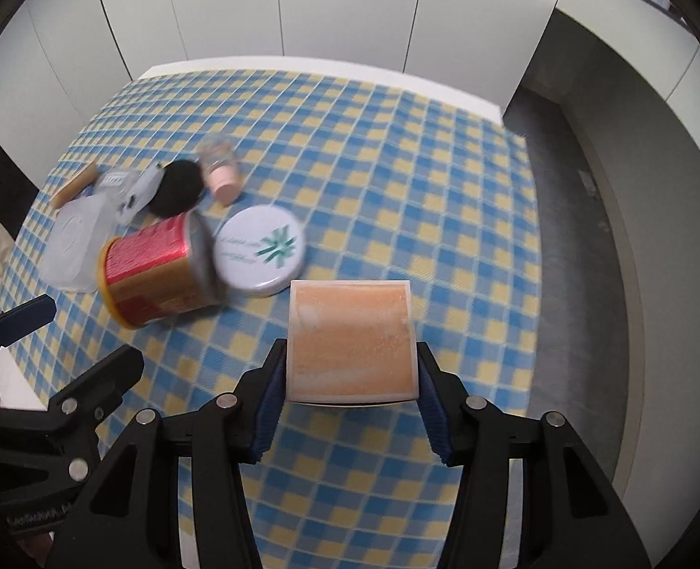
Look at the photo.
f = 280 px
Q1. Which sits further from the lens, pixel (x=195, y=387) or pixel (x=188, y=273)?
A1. Pixel (x=195, y=387), by depth.

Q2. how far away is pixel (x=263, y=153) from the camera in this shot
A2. The camera is 0.204 m from pixel (x=263, y=153).

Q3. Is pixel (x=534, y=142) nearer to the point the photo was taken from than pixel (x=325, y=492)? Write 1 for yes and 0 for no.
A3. 0

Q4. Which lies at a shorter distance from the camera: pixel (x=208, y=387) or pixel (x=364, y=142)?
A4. Pretty sure it's pixel (x=208, y=387).

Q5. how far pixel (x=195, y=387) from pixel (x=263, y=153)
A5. About 0.180 m, straight-line.

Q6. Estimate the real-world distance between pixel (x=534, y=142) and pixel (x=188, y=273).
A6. That's roughly 1.319 m.

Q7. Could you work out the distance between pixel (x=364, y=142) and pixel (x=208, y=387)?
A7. Close to 0.213 m.

